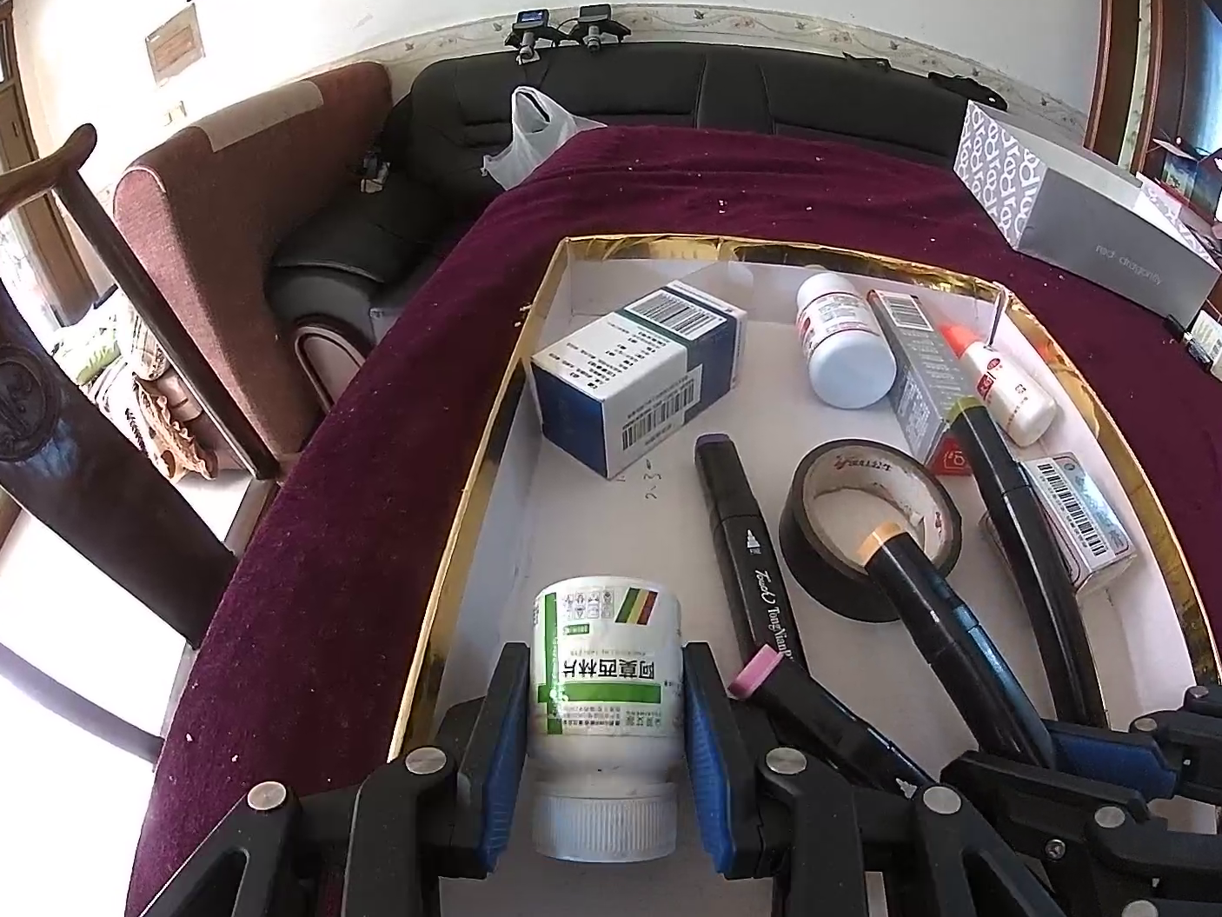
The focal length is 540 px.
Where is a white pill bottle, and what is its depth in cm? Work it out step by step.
Location: (605, 658)
Endpoints: (530, 717), (682, 720)
Size in pixels = √((682 − 530)² + (720 − 717)²) = 152 px
Real size ≈ 3.0 cm
Distance = focal length × real size ÷ size in pixels = 540 × 3.0 ÷ 152 = 10.7 cm
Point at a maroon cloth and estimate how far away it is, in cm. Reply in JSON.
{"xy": [301, 669], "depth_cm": 13.6}
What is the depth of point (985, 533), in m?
0.15
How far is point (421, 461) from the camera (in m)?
0.18
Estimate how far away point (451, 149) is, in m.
1.12
